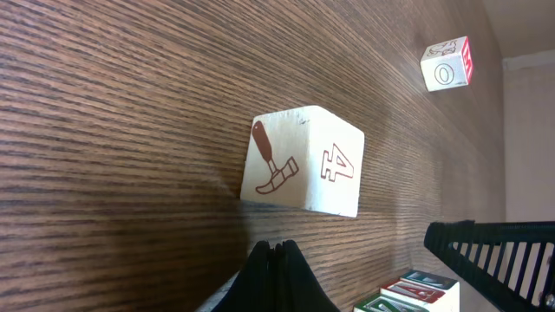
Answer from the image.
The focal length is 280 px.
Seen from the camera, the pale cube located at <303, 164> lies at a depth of 3 inches.
